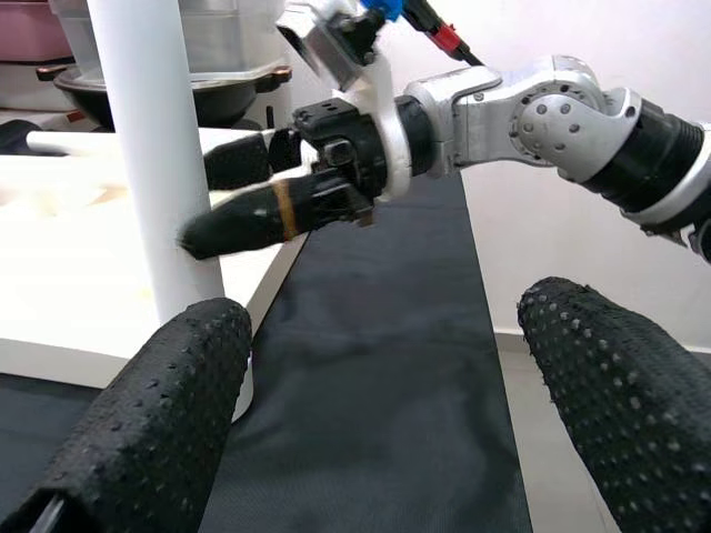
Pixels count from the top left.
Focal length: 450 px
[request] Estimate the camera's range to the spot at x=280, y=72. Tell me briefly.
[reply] 32.8 in from the camera.
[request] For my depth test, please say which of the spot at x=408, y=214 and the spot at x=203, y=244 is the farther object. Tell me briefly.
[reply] Looks like the spot at x=408, y=214.
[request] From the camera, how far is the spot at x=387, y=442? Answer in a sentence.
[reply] I'd estimate 10.2 in.
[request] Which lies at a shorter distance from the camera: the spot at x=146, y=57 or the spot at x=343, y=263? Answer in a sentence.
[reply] The spot at x=146, y=57 is closer.
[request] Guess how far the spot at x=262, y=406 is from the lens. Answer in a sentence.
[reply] It's about 10.8 in away.
